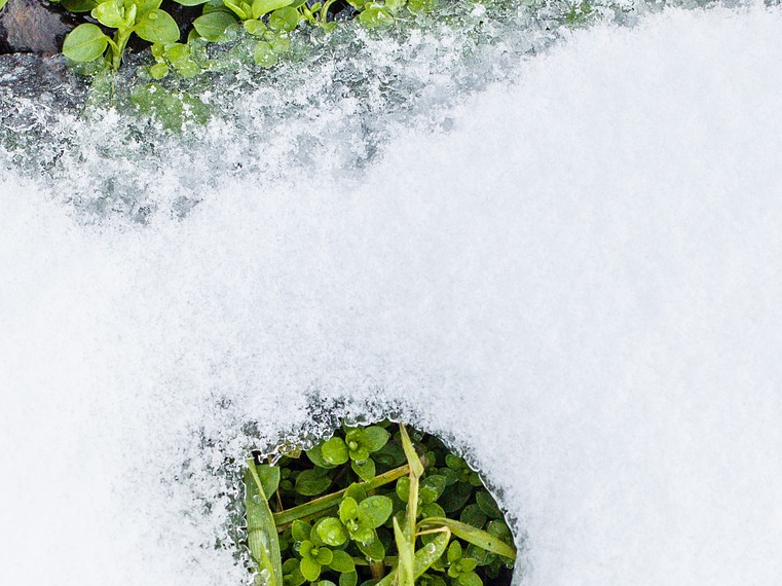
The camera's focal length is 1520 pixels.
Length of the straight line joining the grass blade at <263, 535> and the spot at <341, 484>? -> about 22 millimetres
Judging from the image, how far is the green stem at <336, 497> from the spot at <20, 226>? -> about 92 millimetres
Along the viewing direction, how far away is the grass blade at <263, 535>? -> about 333 millimetres
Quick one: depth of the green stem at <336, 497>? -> about 340 millimetres
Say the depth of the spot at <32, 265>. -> about 333 millimetres
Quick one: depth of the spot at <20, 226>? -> about 335 millimetres
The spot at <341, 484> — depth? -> about 345 millimetres
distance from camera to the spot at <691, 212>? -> about 338 millimetres
